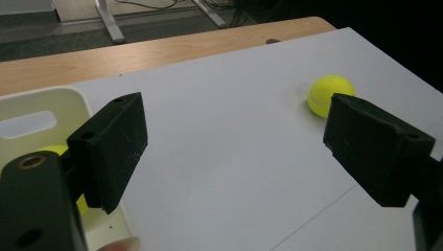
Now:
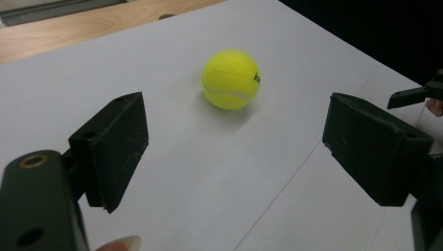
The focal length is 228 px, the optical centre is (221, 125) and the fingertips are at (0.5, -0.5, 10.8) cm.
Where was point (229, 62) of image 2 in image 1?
[336, 84]
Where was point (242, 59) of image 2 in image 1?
[346, 83]
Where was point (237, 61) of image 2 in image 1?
[342, 84]
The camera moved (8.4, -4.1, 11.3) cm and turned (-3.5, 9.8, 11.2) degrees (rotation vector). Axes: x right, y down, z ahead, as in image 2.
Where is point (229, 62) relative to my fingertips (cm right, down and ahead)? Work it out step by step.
In image 1: (336, 84)
Lens distortion: small
With the camera's turn undone = (336, 84) rotated by (3.5, -9.8, -11.2) degrees = (281, 56)
Disparity in x = 281 - 229 = 52 px
Pixels from centre = 281 - 221 = 60 px
Depth = (focal length * move right - pixels from centre * move ahead) / disparity = (228 * 8.4 - 60 * 11.3) / 52 = (1915.2 - 678) / 52 = 1237.2 / 52 = 23.8 cm
Right of the camera = (x - centre x) * depth / focal length = (229 - 221) * 23.8 / 228 = 0.8 cm
Down from the camera = (y - centre y) * depth / focal length = (62 - 125) * 23.8 / 228 = -6.6 cm
From the fingertips = (right, down, depth) - fingertips = (0.8, -6.6, 23.8) - (0.5, -0.5, 10.8) = (0.3, -6.1, 13.0) cm
Is that point where the fingertips would close? no
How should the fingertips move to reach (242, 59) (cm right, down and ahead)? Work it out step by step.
In image 1: (346, 83)
Lens distortion: small
With the camera's turn undone = (346, 83) rotated by (3.5, -9.8, -11.2) degrees = (290, 53)
Disparity in x = 290 - 242 = 48 px
Pixels from centre = 290 - 221 = 69 px
Depth = (focal length * move right - pixels from centre * move ahead) / disparity = (228 * 8.4 - 69 * 11.3) / 48 = (1915.2 - 779.7) / 48 = 1135.5 / 48 = 23.7 cm
Right of the camera = (x - centre x) * depth / focal length = (242 - 221) * 23.7 / 228 = 2.2 cm
Down from the camera = (y - centre y) * depth / focal length = (59 - 125) * 23.7 / 228 = -6.9 cm
From the fingertips = (right, down, depth) - fingertips = (2.2, -6.9, 23.7) - (0.5, -0.5, 10.8) = (1.7, -6.4, 12.9) cm
Is that point where the fingertips would close? no
